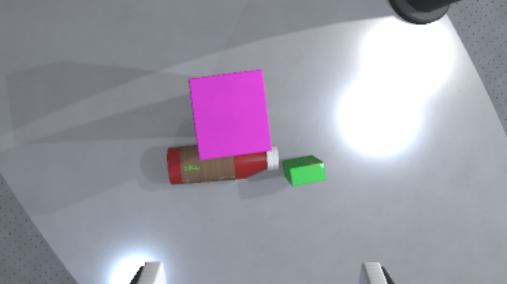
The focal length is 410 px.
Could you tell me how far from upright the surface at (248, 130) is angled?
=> 90 deg
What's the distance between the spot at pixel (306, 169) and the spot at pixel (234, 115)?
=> 7 inches
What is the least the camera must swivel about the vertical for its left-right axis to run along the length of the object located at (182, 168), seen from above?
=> 4 deg
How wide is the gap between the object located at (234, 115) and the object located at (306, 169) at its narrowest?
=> 2 inches
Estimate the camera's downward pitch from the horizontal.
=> 84 deg
